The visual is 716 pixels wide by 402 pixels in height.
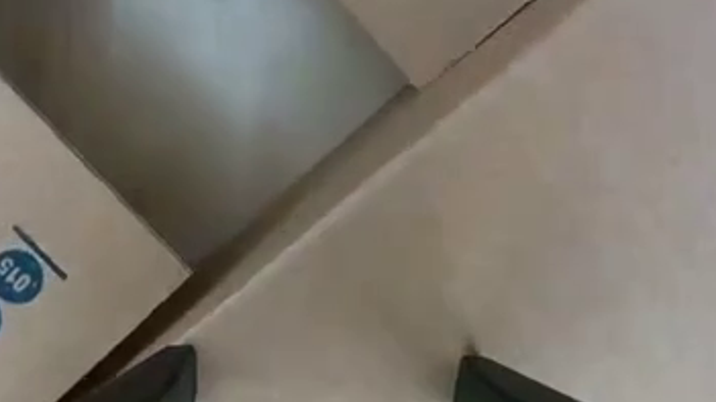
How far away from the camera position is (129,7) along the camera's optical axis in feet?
0.546

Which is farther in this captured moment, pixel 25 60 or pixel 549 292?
pixel 25 60

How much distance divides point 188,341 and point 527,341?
0.054 m

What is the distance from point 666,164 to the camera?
108mm

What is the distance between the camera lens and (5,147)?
0.111m

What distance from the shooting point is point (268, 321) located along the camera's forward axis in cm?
10.5

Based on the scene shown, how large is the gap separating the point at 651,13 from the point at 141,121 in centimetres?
11.9

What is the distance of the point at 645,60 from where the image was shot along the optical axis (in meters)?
0.106

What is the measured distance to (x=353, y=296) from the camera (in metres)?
0.105

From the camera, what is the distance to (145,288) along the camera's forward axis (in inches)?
4.54

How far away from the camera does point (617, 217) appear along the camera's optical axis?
0.108m

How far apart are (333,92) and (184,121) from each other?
0.130ft

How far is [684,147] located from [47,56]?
0.146m

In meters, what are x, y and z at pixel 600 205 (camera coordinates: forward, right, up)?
(0.108, 0.036, -0.001)

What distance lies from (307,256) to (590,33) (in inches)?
2.08

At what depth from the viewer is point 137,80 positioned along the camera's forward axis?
16.9 cm

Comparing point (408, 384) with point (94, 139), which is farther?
point (94, 139)

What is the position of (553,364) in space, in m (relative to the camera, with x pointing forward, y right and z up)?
(0.109, 0.031, -0.026)

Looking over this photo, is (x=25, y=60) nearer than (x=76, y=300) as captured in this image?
No

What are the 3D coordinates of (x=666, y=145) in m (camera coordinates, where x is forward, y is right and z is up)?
(0.108, 0.045, 0.008)

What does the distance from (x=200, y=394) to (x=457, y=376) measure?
0.135ft
